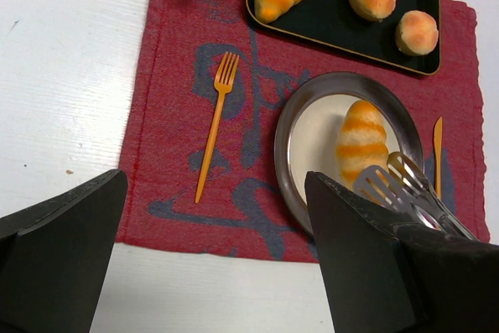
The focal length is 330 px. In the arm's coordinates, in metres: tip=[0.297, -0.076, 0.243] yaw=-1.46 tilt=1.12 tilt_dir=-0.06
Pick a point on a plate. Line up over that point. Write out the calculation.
Plate: pixel (311, 117)
Going straight down, the gripper lands at: (152, 196)
Offset right in the image ≈ 0.191 m
Offset up in the image ≈ 0.101 m
Image right, in the arm's axes = (cos(yaw), sin(yaw)) = (cos(-1.46), sin(-1.46)) = (0.111, -0.994)
Image up, in the arm's axes = (-sin(yaw), cos(yaw)) = (0.994, 0.111)
Move = offset right × image right + offset up × image up = 0.191 × (0.111, -0.994) + 0.101 × (0.994, 0.111) = (0.122, -0.179) m
New position = tip + move = (0.297, -0.076) + (0.122, -0.179) = (0.419, -0.255) m
Distance to move = √(0.122² + (-0.179)²) = 0.217 m
Lined up to begin with (within 0.02 m)? 0.217 ≥ 0.02, so no
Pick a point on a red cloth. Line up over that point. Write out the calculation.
Red cloth: pixel (242, 218)
Going straight down, the gripper lands at: (152, 196)
Offset right in the image ≈ 0.103 m
Offset up in the image ≈ -0.023 m
Image right, in the arm's axes = (cos(yaw), sin(yaw)) = (cos(-1.46), sin(-1.46)) = (0.111, -0.994)
Image up, in the arm's axes = (-sin(yaw), cos(yaw)) = (0.994, 0.111)
Move = offset right × image right + offset up × image up = 0.103 × (0.111, -0.994) + (-0.023) × (0.994, 0.111) = (-0.011, -0.105) m
New position = tip + move = (0.297, -0.076) + (-0.011, -0.105) = (0.286, -0.181) m
Distance to move = √((-0.011)² + (-0.105)²) = 0.106 m
Lined up to begin with (within 0.02 m)? 0.106 ≥ 0.02, so no
